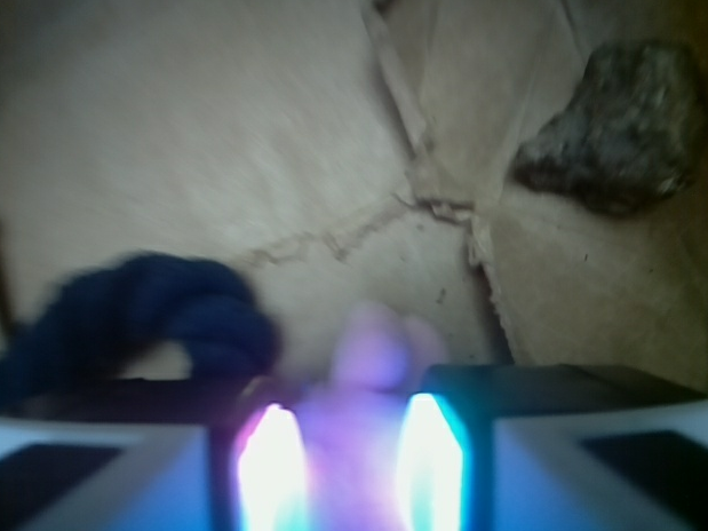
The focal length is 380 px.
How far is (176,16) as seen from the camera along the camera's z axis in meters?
0.082

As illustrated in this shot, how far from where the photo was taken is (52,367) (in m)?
0.065

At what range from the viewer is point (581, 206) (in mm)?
89

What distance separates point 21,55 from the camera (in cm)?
7.7

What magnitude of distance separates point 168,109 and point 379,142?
4.9 centimetres

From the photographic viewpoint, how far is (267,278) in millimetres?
85

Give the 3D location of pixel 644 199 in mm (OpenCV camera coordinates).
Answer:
(58, -13, 74)

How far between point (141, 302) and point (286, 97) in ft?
0.179

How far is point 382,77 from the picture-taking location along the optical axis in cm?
8.7

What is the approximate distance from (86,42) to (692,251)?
0.154m

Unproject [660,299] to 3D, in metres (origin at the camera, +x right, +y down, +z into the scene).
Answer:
(0.074, 0.008, 0.089)

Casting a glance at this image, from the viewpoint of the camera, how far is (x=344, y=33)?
8.6 cm

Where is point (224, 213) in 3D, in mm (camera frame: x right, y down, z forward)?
(-29, -12, 84)

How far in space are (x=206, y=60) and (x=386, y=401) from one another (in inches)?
3.46

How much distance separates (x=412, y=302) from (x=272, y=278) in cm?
3.2

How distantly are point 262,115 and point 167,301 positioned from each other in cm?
4.6

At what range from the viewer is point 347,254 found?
86 mm

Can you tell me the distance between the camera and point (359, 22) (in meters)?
0.086
